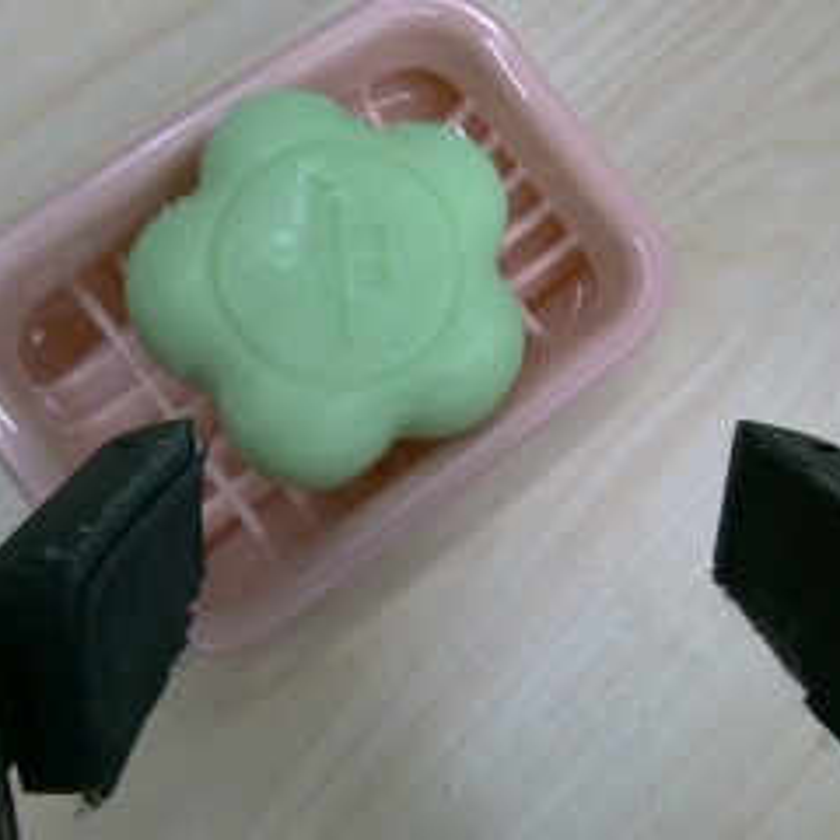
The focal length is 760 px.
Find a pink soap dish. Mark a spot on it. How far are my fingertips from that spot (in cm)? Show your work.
Where the fingertips would meet: pixel (460, 470), depth ≈ 11.4 cm
Pink soap dish: pixel (54, 379), depth ≈ 14.4 cm
Ahead = object depth - fingertip depth = 14.4 - 11.4 = 3.0 cm
Right of the fingertips ≈ -7.5 cm
Down from the fingertips ≈ -1.5 cm
Distance = √(ahead² + right² + down²) = √(3.0² + (-7.5)² + (-1.5)²) = 8.2 cm
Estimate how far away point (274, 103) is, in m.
0.124
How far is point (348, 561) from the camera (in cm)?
13.1
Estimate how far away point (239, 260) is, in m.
0.116
